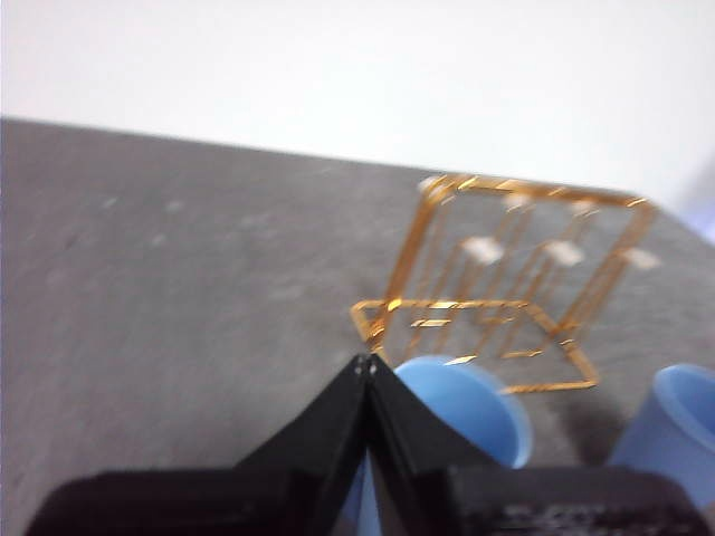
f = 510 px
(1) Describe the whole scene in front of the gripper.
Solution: A gold-coloured wire rack with white tips stands on a dark grey surface, with a plain pale background behind it. Two blue cups are in front of it, one at the gripper's dark fingers and the other at the right edge. The picture is somewhat blurry.
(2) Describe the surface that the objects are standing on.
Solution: They are on a dark grey, faintly mottled surface.
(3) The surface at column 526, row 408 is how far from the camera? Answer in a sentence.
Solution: The camera is 45.9 cm from the surface at column 526, row 408.
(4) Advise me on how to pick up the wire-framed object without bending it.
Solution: Grip one of its thicker outer frame bars gently and lift slowly, keeping it level and avoiding the thin inner wires.
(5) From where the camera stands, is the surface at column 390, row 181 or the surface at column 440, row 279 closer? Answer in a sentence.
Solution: The surface at column 440, row 279 is nearer the lens.
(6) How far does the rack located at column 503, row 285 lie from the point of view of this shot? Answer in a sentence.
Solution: The depth is 63.1 cm.
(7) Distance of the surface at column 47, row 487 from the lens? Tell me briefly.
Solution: Roughly 29.0 cm.
